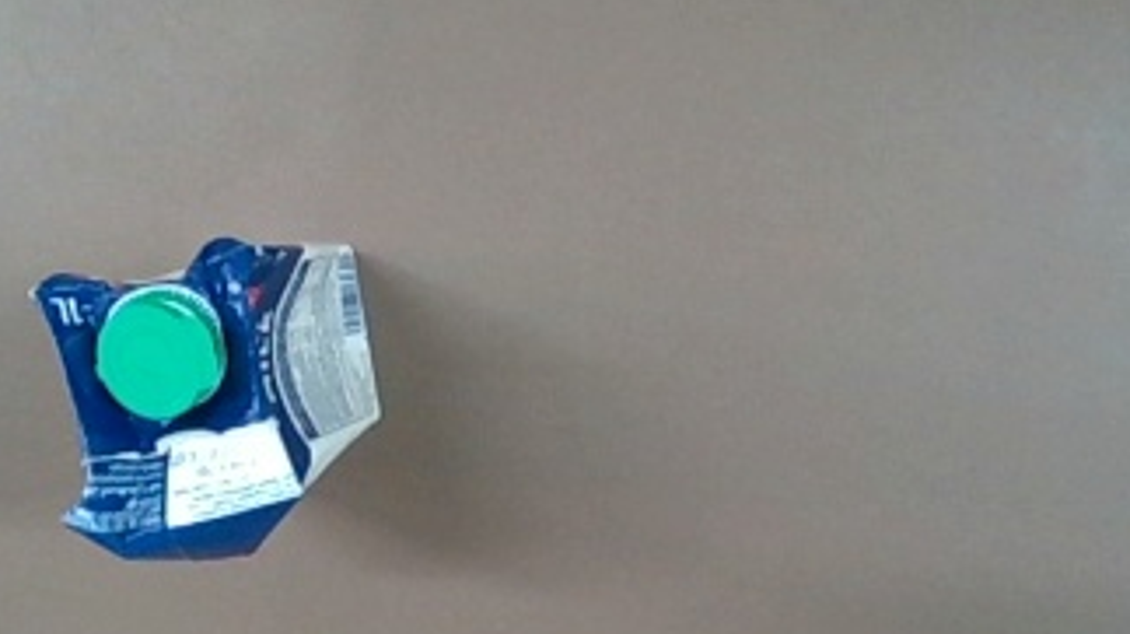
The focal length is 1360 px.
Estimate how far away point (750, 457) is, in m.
0.542
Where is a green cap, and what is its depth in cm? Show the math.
Location: (166, 331)
Edge pixels: (160, 285), (160, 422)
Span in the image = 422 - 285 = 137 px
Physical span ≈ 3.5 cm
Depth = focal length × physical span / span in the image = 1360 × 3.5 / 137 = 34.7 cm
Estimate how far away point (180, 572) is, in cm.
55.0
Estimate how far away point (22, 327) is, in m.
0.543
